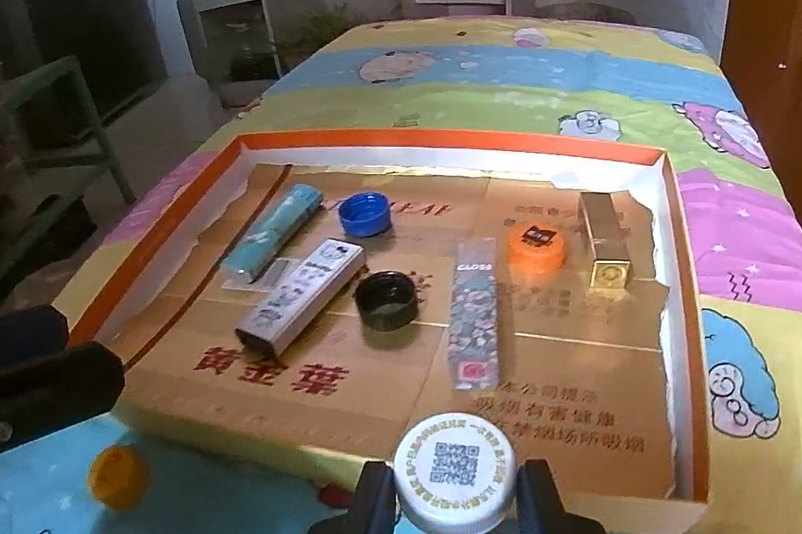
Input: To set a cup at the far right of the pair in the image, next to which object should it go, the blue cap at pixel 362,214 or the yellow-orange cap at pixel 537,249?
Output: the yellow-orange cap
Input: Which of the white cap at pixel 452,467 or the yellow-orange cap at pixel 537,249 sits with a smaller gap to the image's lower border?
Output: the white cap
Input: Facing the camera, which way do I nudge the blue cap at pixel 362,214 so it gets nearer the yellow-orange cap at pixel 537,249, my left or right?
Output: left
